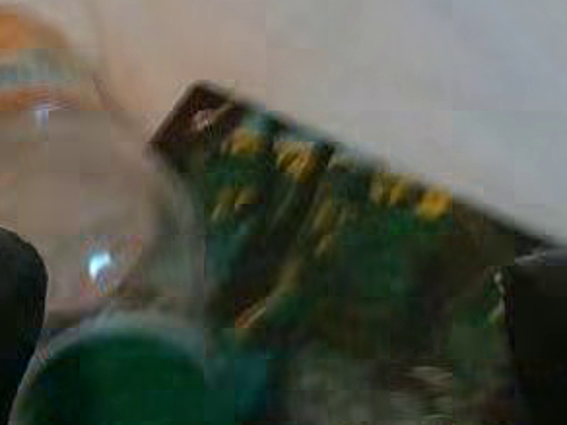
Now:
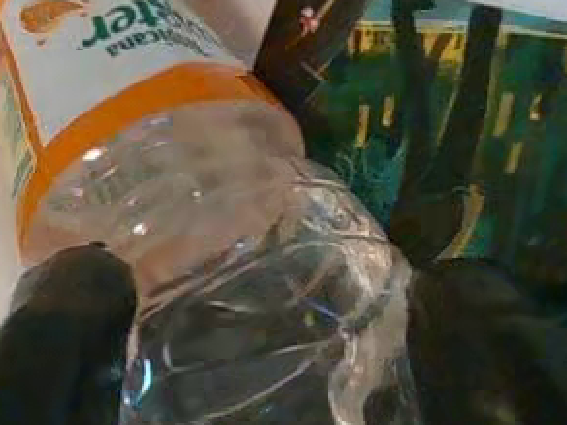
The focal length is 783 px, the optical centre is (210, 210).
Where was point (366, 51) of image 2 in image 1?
[234, 154]
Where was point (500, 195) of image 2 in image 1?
[308, 268]
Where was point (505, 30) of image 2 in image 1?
[334, 160]
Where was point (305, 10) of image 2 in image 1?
[198, 114]
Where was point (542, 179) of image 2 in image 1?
[338, 263]
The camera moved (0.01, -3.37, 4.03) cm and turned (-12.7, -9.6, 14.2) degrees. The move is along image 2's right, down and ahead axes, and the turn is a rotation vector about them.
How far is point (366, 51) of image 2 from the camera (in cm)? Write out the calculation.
Match in image 1: (234, 154)
Lens distortion: small
Corrected for the turn = (234, 154) rotated by (12.7, 9.6, -14.2) degrees = (332, -49)
Disparity in y = -49 - 51 = -100 px
Pixels from centre = -49 - 210 = -259 px
Depth = (focal length * move down - pixels from centre * move ahead) / disparity = (783 * (-3.37) - (-259) * 4.03) / (-100) = (-2638.71 - (-1043.77)) / (-100) = -1594.94 / (-100) = 15.9 cm
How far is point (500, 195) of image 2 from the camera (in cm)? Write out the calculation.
Match in image 1: (308, 268)
Lens distortion: small
Corrected for the turn = (308, 268) rotated by (12.7, 9.6, -14.2) degrees = (436, 50)
Disparity in y = 50 - 195 = -145 px
Pixels from centre = 50 - 210 = -160 px
Depth = (focal length * move down - pixels from centre * move ahead) / disparity = (783 * (-3.37) - (-160) * 4.03) / (-145) = (-2638.71 - (-644.8)) / (-145) = -1993.91 / (-145) = 13.8 cm
